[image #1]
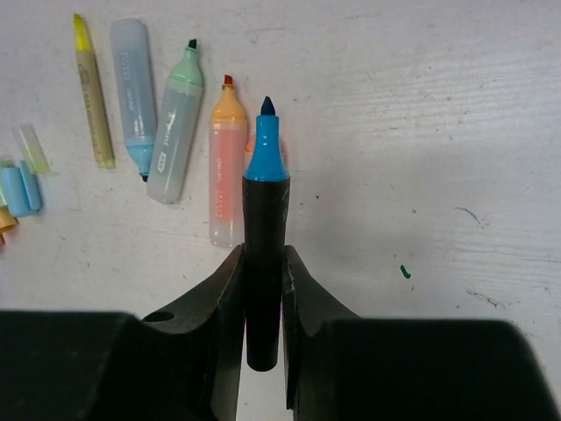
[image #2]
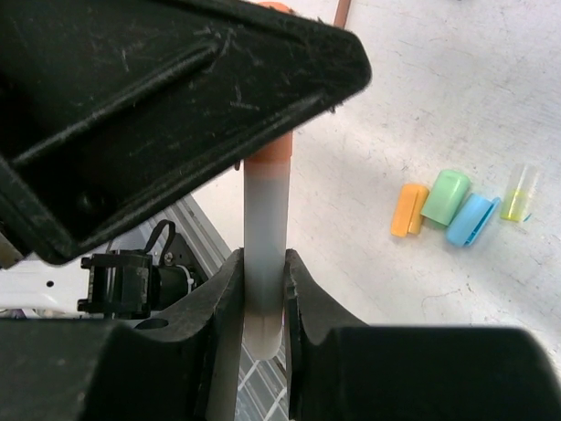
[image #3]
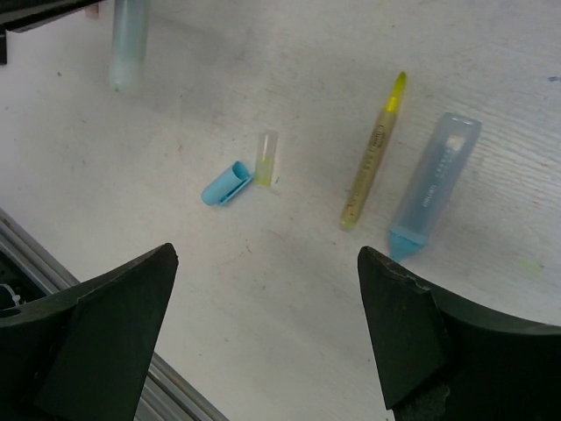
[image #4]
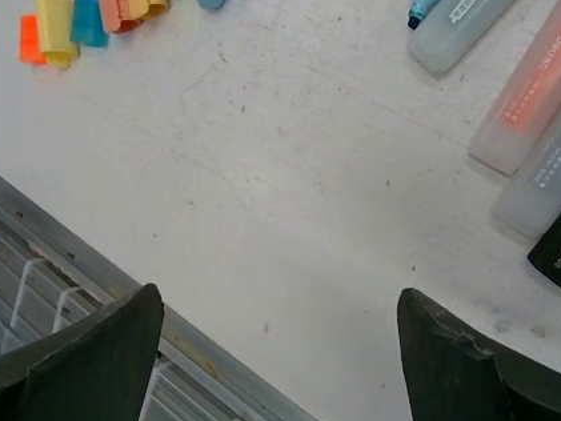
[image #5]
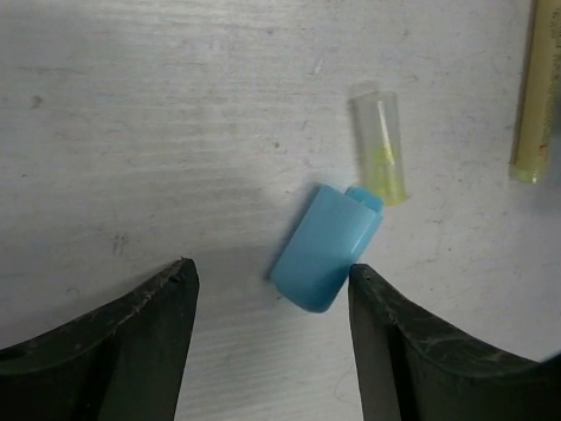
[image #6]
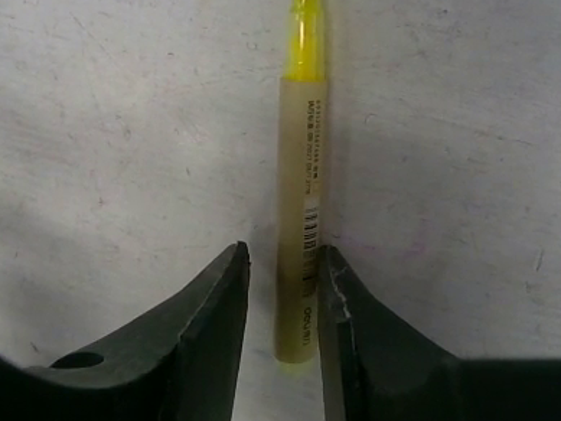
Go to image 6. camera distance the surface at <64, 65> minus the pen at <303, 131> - 0.031 m.
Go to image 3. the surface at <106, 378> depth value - 0.091 m.
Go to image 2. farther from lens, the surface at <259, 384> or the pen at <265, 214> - The surface at <259, 384>.
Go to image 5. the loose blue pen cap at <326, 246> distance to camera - 0.151 m.
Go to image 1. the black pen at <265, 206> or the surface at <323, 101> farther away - The surface at <323, 101>.
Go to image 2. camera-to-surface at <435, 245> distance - 0.285 m.
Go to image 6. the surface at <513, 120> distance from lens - 0.120 m.
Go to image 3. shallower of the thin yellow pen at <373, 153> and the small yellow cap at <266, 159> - The thin yellow pen.
